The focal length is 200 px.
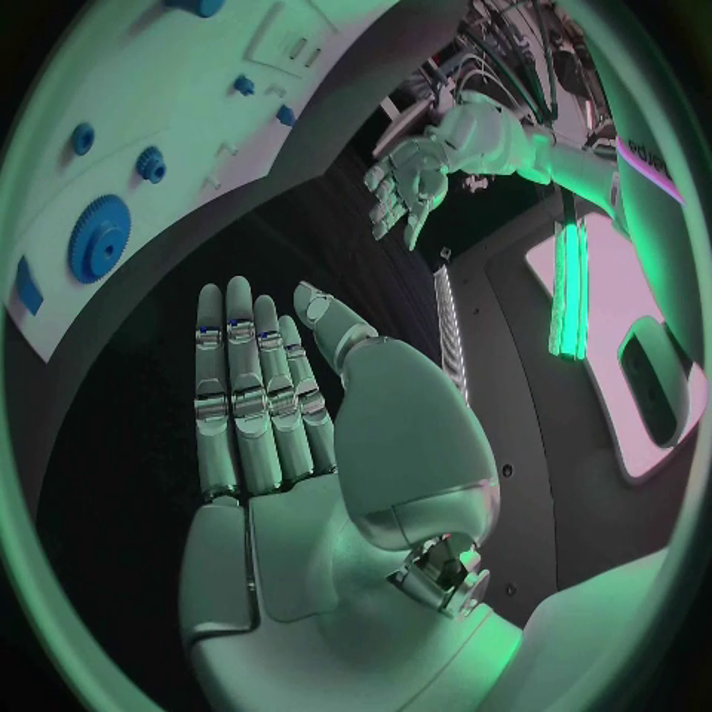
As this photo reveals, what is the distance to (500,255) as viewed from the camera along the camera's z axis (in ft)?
6.80

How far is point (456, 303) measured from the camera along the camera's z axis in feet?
7.59

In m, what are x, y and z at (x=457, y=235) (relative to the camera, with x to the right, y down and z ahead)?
(1.620, -1.463, 2.572)

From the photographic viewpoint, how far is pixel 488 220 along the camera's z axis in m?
2.28

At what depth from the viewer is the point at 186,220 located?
0.19m

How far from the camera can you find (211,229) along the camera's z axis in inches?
10.72

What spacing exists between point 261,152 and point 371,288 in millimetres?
1071

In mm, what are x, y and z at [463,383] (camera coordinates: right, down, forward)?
(1047, 207, 1678)

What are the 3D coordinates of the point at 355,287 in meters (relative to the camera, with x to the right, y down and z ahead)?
(0.026, -0.312, 1.112)

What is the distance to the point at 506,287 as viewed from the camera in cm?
181.2

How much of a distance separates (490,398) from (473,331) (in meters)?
0.69

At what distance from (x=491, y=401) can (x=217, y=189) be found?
1895 millimetres

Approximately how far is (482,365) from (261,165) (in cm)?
199.2

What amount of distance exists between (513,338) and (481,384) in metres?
0.49

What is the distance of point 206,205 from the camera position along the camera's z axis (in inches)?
8.39

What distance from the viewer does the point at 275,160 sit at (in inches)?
11.55

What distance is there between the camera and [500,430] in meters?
1.25
